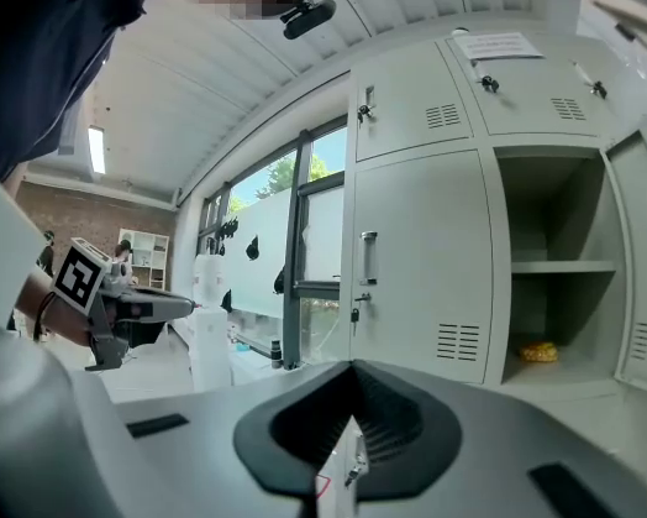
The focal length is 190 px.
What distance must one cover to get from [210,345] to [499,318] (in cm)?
179.5

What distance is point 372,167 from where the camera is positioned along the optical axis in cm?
38.3

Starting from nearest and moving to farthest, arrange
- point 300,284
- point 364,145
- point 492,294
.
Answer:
point 492,294
point 364,145
point 300,284

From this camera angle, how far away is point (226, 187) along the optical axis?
271.8 cm

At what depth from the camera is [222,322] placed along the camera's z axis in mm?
1481

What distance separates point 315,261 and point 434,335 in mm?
1193

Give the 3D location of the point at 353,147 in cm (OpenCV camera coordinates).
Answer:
(6.8, -27.5, 42.2)

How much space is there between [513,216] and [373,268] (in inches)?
20.93

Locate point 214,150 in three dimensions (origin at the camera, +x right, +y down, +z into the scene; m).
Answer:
(-1.564, -1.522, 2.318)

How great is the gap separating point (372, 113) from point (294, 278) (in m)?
1.251

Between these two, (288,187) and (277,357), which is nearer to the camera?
(277,357)

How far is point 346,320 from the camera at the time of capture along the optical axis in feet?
1.232

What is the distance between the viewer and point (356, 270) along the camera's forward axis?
1.235 ft

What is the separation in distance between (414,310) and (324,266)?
3.560 feet

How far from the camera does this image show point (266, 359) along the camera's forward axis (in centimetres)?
158.2

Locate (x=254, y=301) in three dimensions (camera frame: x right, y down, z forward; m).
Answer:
(-0.728, 0.434, 1.920)

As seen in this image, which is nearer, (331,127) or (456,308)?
(456,308)

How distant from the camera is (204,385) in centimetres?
127.0

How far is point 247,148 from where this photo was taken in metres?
1.963

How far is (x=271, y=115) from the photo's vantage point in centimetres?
159.6

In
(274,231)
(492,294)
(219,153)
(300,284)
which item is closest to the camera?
(492,294)

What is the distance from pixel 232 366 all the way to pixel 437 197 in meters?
1.917

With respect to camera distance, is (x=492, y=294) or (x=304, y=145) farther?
(x=304, y=145)
